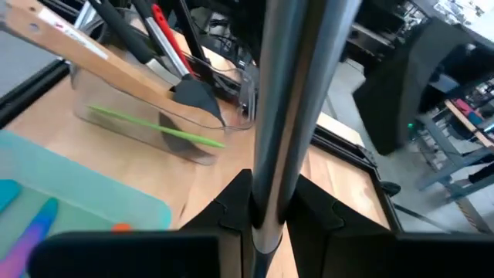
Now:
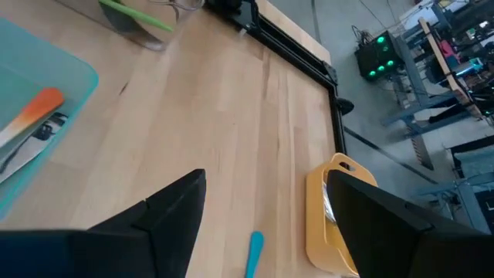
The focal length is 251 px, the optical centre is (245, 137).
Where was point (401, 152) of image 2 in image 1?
[449, 218]
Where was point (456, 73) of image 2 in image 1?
[484, 129]
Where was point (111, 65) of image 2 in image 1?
[170, 187]
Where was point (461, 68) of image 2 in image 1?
[487, 124]
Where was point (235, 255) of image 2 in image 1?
out of view
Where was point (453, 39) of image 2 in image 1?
[467, 97]
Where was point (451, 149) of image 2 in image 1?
out of view
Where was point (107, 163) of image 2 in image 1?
out of view
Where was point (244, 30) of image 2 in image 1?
hidden
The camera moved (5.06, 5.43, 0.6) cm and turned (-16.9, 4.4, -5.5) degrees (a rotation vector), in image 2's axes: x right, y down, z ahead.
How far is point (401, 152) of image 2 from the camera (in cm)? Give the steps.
In image 1: (449, 218)
Lens distortion: small
With the camera's turn undone = (449, 218) rotated by (16.9, -4.4, 5.5) degrees = (404, 155)
Shift in x = 404 - 401 = 3 px, too small to triangulate
Estimated depth ≈ 319.1 cm
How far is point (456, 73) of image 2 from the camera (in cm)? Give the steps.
In image 1: (484, 129)
Lens distortion: small
With the camera's turn undone = (484, 129) rotated by (16.9, -4.4, 5.5) degrees = (461, 77)
Shift in x = 461 - 456 = 5 px, too small to triangulate
Estimated depth ≈ 271.3 cm
